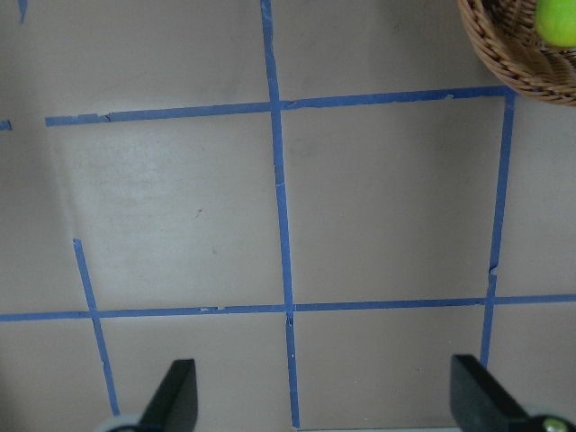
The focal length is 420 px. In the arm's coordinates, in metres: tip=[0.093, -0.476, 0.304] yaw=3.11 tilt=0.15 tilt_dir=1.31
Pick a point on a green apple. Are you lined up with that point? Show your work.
Green apple: pixel (554, 13)
Spot straight below the gripper: (310, 195)
Offset right in the image ≈ 0.197 m
Offset up in the image ≈ 0.162 m
Image right, in the arm's axes = (cos(yaw), sin(yaw)) = (cos(3.11), sin(3.11)) = (-1.000, 0.032)
Image up, in the arm's axes = (-sin(yaw), cos(yaw)) = (-0.032, -1.000)
Move = offset right × image right + offset up × image up = 0.197 × (-1.000, 0.032) + 0.162 × (-0.032, -1.000) = (-0.202, -0.156) m
New position = tip + move = (0.093, -0.476) + (-0.202, -0.156) = (-0.109, -0.632) m
Length of the move = √((-0.202)² + (-0.156)²) = 0.255 m
Lined up (within 0.02 m)? 0.255 ≥ 0.02, so no
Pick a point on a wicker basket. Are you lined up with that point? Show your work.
Wicker basket: pixel (538, 69)
Spot straight below the gripper: (310, 195)
Offset right in the image ≈ 0.203 m
Offset up in the image ≈ 0.121 m
Image right, in the arm's axes = (cos(yaw), sin(yaw)) = (cos(3.11), sin(3.11)) = (-1.000, 0.032)
Image up, in the arm's axes = (-sin(yaw), cos(yaw)) = (-0.032, -1.000)
Move = offset right × image right + offset up × image up = 0.203 × (-1.000, 0.032) + 0.121 × (-0.032, -1.000) = (-0.207, -0.115) m
New position = tip + move = (0.093, -0.476) + (-0.207, -0.115) = (-0.114, -0.591) m
Length of the move = √((-0.207)² + (-0.115)²) = 0.237 m
Lined up (within 0.02 m)? 0.237 ≥ 0.02, so no
